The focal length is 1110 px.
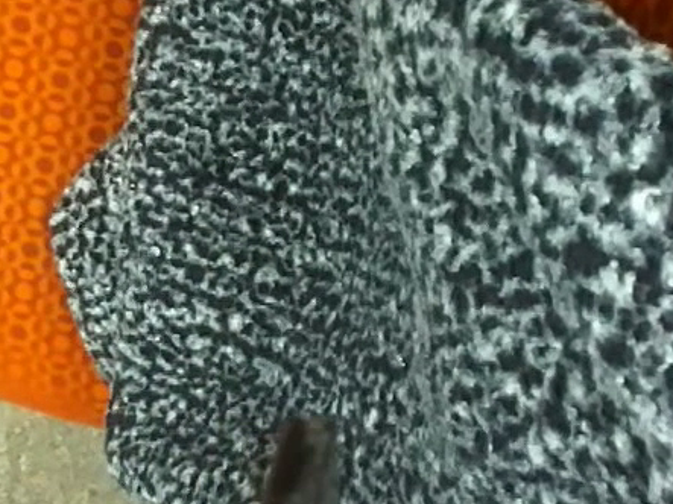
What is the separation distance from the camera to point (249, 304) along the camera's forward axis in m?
0.631

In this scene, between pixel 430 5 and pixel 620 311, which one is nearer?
pixel 620 311

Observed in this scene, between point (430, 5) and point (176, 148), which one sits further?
point (176, 148)

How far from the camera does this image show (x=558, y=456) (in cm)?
33.7

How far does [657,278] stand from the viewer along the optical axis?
25.4cm

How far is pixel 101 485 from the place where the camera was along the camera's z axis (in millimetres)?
1506

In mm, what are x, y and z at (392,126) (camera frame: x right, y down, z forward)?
(20, -43, 385)

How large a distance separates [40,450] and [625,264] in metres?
1.341

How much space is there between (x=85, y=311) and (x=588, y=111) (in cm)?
49.9

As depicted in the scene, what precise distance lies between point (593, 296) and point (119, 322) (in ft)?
1.504

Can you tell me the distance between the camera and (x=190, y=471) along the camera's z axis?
60.8 centimetres

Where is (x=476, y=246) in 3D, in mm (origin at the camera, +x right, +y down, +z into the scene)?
(45, -2, 354)

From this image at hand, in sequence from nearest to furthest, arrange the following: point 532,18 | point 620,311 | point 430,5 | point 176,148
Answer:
point 620,311
point 532,18
point 430,5
point 176,148

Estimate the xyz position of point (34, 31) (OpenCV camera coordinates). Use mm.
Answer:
(-185, -136, 711)

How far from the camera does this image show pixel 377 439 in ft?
1.622

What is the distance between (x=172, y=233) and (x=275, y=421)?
0.135 metres

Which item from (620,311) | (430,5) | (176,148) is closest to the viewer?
(620,311)

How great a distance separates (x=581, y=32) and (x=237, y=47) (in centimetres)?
36.8

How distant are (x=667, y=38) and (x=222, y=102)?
1.046ft

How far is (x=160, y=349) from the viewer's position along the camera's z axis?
0.660 meters

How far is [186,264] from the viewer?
648 mm

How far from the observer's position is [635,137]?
260 millimetres

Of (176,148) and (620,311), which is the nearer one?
(620,311)
